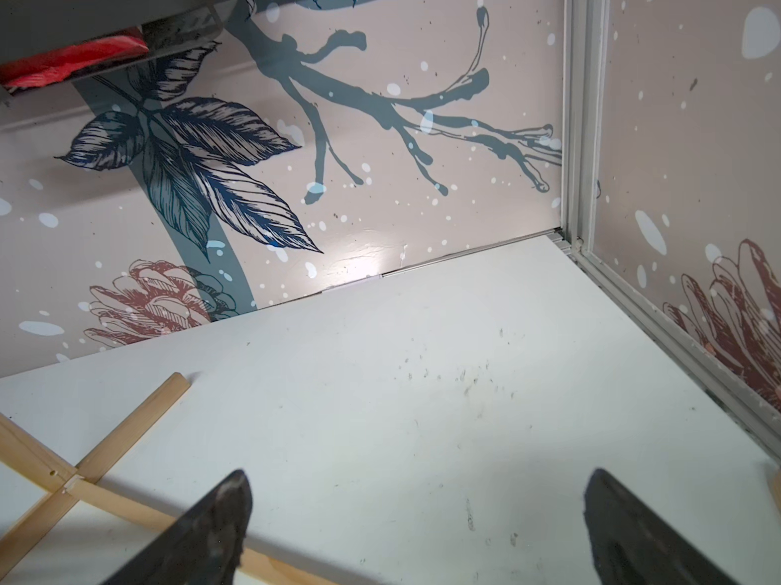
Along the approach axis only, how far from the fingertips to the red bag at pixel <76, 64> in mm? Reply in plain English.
281 mm ahead.
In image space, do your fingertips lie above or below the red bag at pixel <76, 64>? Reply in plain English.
The fingertips appear below the red bag at pixel <76, 64> in the frame.
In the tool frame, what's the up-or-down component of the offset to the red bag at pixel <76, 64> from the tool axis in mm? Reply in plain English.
Shift 126 mm up to line up.
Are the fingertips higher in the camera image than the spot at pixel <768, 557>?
Yes.
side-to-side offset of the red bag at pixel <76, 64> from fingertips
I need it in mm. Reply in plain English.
Just about 300 mm to the left.
